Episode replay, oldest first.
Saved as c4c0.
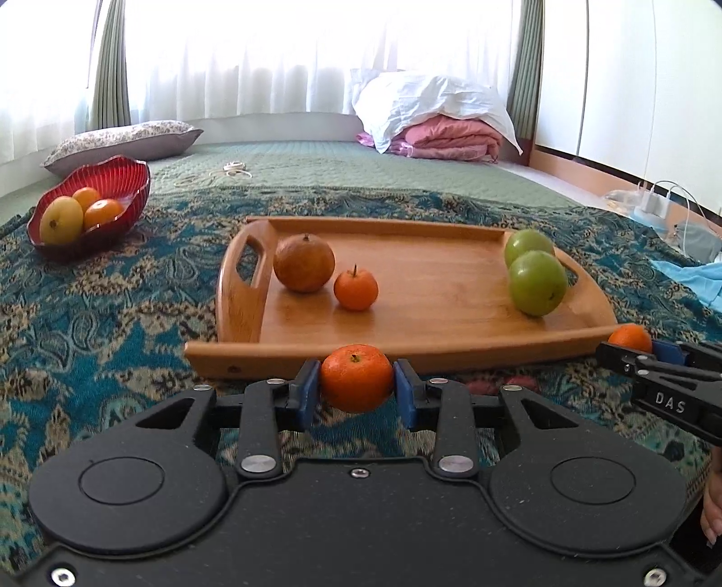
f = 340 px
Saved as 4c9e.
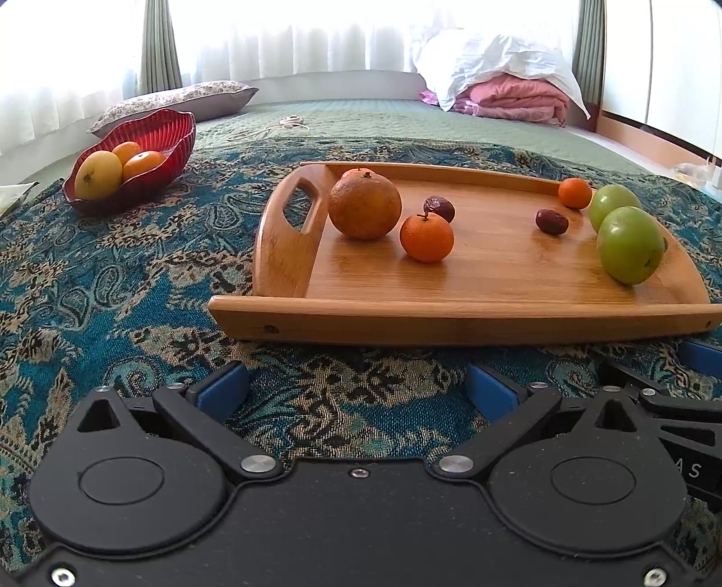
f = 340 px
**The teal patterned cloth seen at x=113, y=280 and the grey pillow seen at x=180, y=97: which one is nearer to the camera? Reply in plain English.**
The teal patterned cloth is the nearer one.

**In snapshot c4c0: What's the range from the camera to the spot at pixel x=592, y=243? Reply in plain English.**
Its depth is about 50.9 cm.

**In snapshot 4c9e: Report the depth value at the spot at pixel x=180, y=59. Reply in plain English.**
The camera is 128.3 cm from the spot at pixel x=180, y=59.

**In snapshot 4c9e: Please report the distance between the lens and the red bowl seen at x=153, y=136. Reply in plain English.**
Approximately 42.8 cm.

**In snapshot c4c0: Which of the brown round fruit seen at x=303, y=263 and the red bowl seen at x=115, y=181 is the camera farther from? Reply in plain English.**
The red bowl is deeper.

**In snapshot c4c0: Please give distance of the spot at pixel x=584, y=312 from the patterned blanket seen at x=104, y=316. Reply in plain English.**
Looks like 46.0 cm.

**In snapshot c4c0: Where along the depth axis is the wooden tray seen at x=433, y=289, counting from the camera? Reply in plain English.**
It's 31.5 cm away.

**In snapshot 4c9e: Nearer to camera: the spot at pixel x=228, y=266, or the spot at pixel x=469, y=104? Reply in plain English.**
The spot at pixel x=228, y=266 sits closer.

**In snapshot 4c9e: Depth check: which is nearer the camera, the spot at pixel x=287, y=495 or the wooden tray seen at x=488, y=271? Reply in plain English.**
That would be the spot at pixel x=287, y=495.

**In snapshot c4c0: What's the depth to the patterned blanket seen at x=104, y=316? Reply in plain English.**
The camera is 23.7 cm from the patterned blanket seen at x=104, y=316.

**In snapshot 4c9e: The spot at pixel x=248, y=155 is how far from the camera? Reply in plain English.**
49.5 cm.

